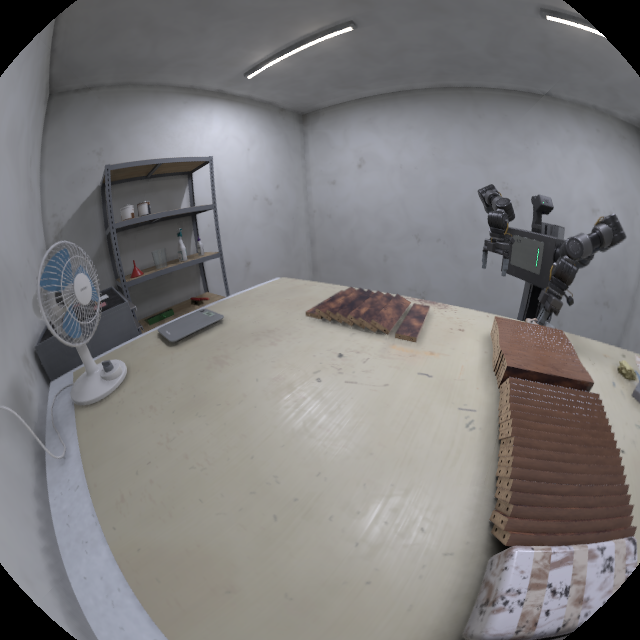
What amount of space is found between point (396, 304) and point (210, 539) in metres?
0.776

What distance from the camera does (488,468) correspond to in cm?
25.5

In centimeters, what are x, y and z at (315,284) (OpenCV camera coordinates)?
(-2.1, -16.7, 113.0)

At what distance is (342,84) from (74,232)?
3.019m

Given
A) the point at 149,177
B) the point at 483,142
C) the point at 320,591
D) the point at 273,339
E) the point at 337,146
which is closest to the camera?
the point at 320,591

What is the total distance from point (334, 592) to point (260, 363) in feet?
1.615

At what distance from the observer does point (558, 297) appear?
493 mm

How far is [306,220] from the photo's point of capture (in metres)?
3.350

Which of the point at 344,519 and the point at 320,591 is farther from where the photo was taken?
the point at 344,519

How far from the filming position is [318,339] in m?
0.657

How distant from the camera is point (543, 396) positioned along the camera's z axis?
0.287 m

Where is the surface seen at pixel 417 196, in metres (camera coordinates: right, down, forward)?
(1.121, -1.420, 2.383)

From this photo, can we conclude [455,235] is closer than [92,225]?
No

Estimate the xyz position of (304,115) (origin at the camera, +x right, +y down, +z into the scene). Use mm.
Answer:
(-227, -2998, 2659)

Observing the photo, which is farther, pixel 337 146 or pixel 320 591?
pixel 337 146

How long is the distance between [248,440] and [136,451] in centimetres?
22.4

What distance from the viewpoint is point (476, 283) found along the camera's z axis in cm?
235.7

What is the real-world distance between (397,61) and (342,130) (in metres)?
1.327

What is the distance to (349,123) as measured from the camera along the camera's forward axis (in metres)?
2.399

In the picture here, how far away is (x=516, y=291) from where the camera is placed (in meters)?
2.077

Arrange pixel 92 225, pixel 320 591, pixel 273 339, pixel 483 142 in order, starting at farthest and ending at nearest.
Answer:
1. pixel 483 142
2. pixel 92 225
3. pixel 273 339
4. pixel 320 591

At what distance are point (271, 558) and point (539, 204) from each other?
1510mm

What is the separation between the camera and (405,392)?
44.2 cm
